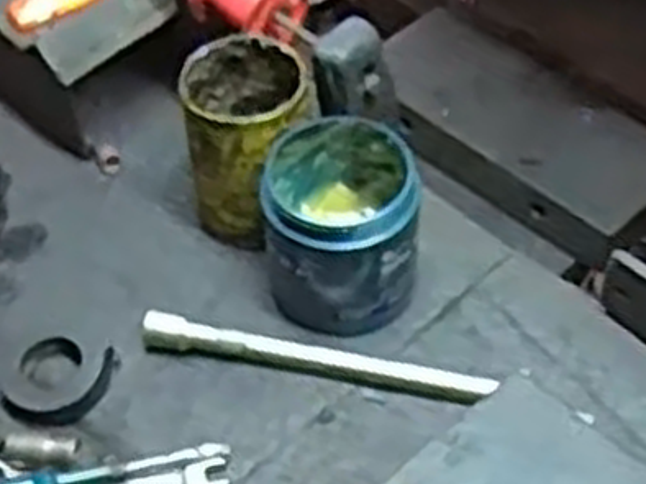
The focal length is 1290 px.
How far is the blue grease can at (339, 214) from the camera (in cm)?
79.0
